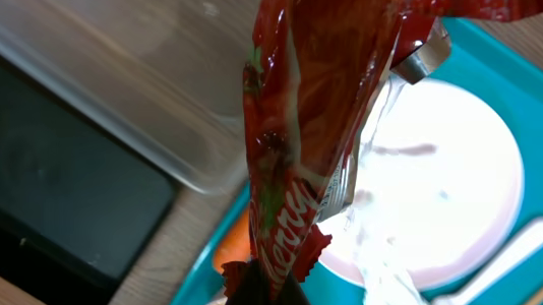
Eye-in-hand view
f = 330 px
- Should a rope on the white plate at (445,191) be pulled leftwards to centre it in the frame?
a. yes
b. no
- a
- Where would you grab the white plate at (445,191), its left or right side, to pull it out toward the nearest side edge of the image?
a. left
b. right
- b
